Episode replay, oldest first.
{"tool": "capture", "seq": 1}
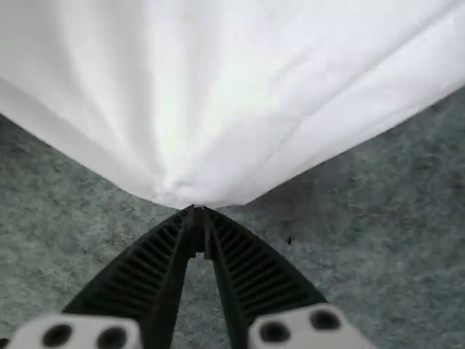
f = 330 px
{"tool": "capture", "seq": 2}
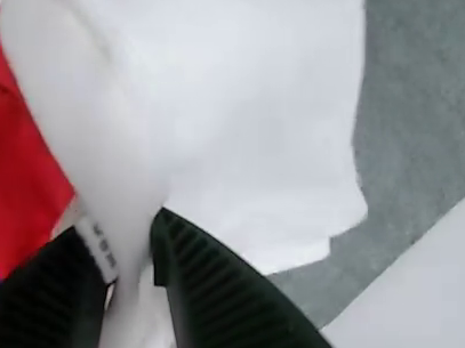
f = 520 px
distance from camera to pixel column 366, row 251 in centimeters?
Pixel column 366, row 251 sits about 42.4 centimetres away.
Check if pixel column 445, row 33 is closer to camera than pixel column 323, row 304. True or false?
True.
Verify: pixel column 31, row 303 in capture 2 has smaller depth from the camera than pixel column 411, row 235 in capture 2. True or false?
True.
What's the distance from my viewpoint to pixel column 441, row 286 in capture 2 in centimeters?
Somewhere near 42.7 centimetres.
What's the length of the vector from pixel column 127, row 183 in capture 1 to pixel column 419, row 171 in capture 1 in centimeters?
11.5 centimetres
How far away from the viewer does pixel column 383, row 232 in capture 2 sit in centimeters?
That's 42.0 centimetres.
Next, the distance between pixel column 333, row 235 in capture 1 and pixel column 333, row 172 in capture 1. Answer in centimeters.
About 3.2 centimetres apart.
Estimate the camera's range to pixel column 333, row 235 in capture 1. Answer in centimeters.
Around 14.5 centimetres.
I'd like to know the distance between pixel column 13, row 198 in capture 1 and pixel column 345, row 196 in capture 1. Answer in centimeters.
I get 14.4 centimetres.
